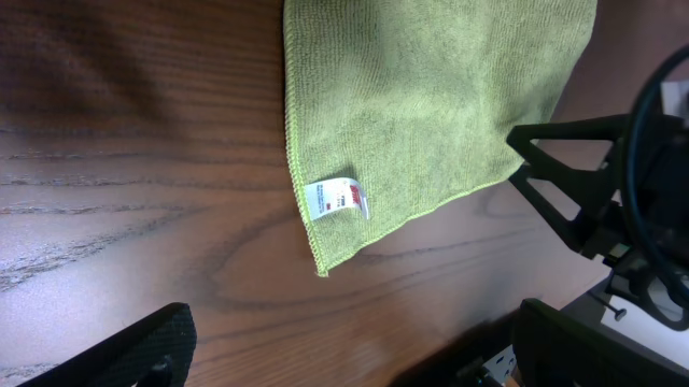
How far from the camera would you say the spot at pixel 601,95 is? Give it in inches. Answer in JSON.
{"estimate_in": 14.8}
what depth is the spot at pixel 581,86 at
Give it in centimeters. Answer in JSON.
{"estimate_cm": 34.1}
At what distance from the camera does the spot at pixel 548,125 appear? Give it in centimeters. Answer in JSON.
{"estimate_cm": 23.4}
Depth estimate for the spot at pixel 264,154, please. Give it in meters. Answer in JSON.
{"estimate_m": 0.166}
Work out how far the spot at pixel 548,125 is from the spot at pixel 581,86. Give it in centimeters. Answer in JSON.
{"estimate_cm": 15.6}
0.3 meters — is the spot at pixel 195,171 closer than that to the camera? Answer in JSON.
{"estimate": true}
